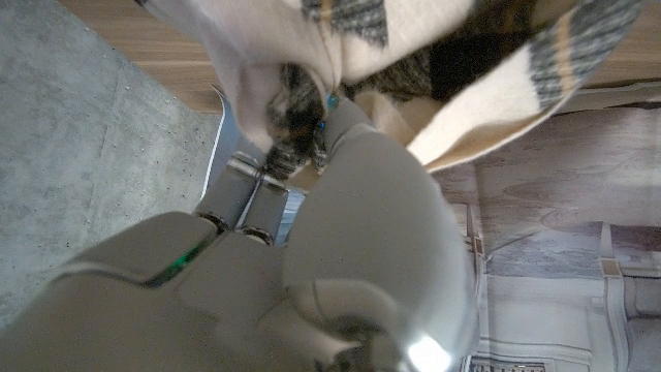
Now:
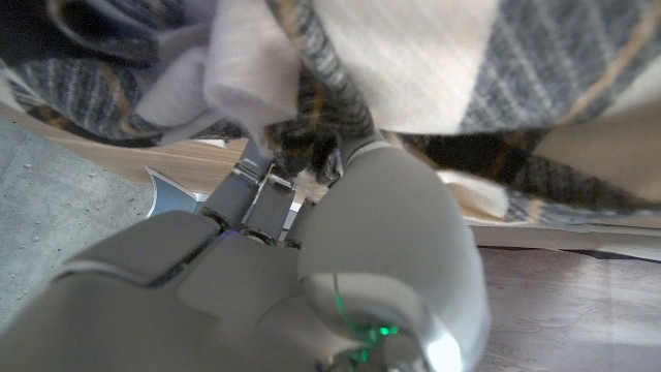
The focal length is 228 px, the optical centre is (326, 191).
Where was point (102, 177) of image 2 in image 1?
[174, 105]
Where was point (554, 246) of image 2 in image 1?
[598, 106]
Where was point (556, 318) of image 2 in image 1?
[594, 166]
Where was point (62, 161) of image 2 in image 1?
[147, 87]
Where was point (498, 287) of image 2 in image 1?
[536, 149]
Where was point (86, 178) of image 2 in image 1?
[164, 104]
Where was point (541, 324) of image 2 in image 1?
[578, 172]
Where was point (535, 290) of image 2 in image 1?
[574, 146]
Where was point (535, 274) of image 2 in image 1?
[575, 132]
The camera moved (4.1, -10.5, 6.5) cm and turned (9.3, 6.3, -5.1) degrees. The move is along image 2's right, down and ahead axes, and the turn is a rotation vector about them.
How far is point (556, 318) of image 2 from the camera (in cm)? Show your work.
Same point in image 1: (594, 166)
Lens distortion: small, but non-square pixels can throw off triangulation
Depth ≈ 31.6 cm
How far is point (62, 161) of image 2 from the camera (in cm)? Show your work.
Same point in image 1: (147, 87)
Lens distortion: small, but non-square pixels can throw off triangulation
Depth ≈ 36.5 cm
